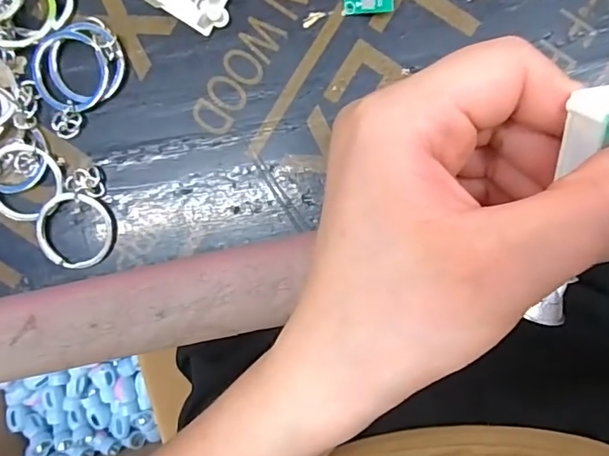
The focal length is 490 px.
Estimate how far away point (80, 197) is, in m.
0.19
